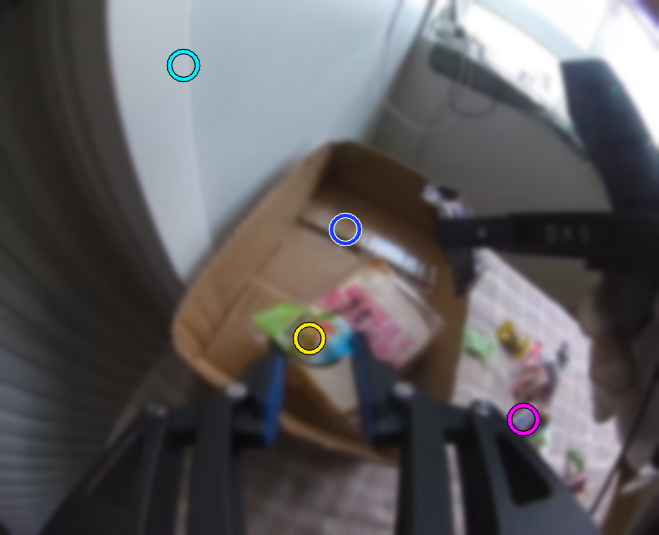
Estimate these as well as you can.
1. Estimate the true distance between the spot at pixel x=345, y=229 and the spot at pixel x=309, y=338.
Approximately 18.1 centimeters
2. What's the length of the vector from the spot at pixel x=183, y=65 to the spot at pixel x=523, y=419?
Approximately 37.5 centimeters
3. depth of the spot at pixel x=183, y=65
Approximately 7.1 centimeters
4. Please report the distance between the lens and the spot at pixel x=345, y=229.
Approximately 27.1 centimeters
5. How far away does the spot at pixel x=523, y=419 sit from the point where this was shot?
Approximately 19.3 centimeters
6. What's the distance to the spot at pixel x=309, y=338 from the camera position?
Approximately 10.5 centimeters
